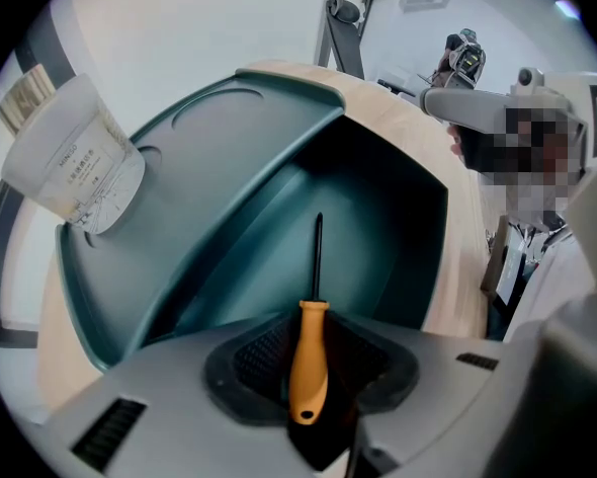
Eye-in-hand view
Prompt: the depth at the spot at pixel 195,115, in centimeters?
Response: Approximately 9 cm

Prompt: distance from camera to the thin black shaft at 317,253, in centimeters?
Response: Approximately 12 cm

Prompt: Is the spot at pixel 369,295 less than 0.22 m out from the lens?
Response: Yep

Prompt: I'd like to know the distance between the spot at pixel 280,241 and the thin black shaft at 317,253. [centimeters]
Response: Approximately 3 cm

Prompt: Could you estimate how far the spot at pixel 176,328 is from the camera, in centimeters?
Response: Approximately 10 cm

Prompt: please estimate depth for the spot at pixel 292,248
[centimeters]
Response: Approximately 13 cm

